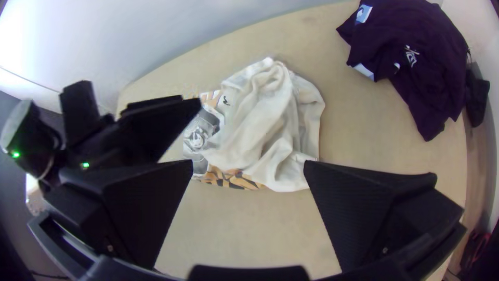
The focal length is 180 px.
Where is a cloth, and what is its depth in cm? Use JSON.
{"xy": [269, 154], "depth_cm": 30.6}
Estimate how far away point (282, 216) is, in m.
0.29
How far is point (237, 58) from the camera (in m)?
0.42
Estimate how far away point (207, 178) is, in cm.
36.3
